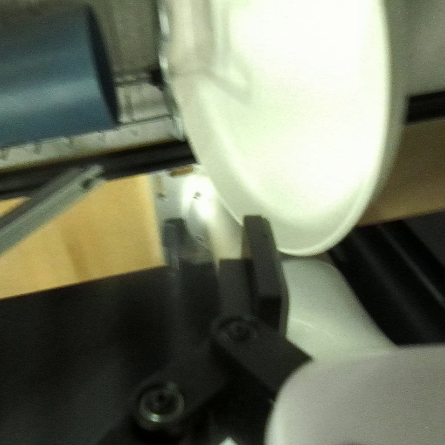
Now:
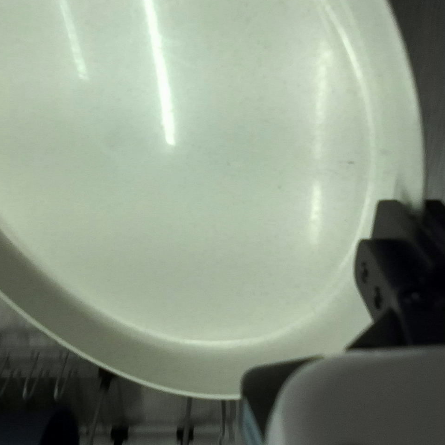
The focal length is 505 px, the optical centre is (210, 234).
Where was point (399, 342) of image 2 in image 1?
on the gripper
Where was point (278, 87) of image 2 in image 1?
out of view
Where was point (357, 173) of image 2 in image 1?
out of view
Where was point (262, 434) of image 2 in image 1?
on the gripper
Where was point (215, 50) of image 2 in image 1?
out of view
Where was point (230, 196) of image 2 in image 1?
out of view
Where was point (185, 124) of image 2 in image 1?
out of view
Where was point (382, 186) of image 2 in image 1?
out of view
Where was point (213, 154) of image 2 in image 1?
out of view
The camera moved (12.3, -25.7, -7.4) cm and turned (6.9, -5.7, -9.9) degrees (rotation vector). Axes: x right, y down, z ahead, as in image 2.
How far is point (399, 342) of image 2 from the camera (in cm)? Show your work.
In image 1: it moves with the camera, so can't triangulate
Depth by eye ≈ 10.8 cm
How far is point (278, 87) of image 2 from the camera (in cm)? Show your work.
In image 1: out of view, so can't triangulate
Depth by eye ≈ 16.2 cm
